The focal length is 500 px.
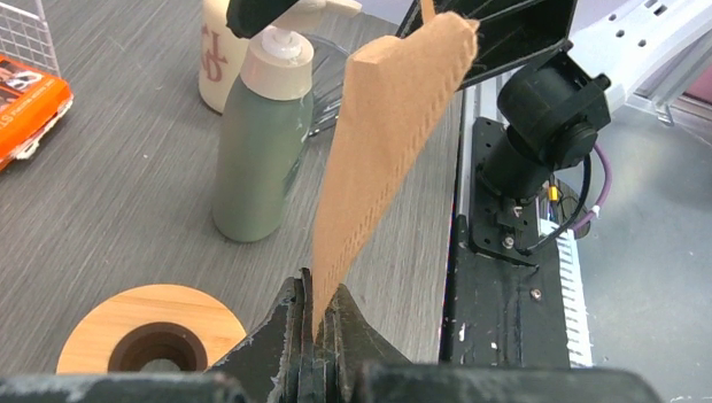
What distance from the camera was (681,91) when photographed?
30.46 inches

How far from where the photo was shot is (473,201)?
0.51 meters

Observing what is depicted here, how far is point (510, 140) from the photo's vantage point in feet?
1.61

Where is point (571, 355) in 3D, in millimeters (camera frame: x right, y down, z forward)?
(184, 133, 429)

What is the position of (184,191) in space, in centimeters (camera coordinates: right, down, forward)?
(-15.0, -0.9, 42.6)

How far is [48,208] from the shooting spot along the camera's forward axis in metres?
0.38

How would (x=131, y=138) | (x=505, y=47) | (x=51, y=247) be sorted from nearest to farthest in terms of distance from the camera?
(x=505, y=47) < (x=51, y=247) < (x=131, y=138)

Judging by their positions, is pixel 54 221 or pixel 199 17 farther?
pixel 199 17

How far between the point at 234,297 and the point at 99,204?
13.8 cm

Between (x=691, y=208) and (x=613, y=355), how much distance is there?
0.28m

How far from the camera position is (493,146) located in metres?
0.57

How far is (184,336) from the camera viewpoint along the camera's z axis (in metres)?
0.32

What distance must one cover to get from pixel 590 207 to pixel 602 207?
15 mm

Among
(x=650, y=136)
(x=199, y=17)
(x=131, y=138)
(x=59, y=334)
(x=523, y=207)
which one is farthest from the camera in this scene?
(x=650, y=136)

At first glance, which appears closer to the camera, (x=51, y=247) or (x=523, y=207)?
(x=51, y=247)

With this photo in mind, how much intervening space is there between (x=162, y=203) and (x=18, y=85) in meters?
0.15

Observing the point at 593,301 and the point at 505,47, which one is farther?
the point at 593,301

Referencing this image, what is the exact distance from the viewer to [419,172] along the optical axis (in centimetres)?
52.9

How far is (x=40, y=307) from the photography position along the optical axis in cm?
32.8

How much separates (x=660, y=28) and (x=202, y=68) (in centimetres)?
38.9

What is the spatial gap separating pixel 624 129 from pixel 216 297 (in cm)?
59.7

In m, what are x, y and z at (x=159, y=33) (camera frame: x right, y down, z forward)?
(-0.221, -0.187, 0.551)

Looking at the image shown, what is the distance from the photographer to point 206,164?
1.482ft
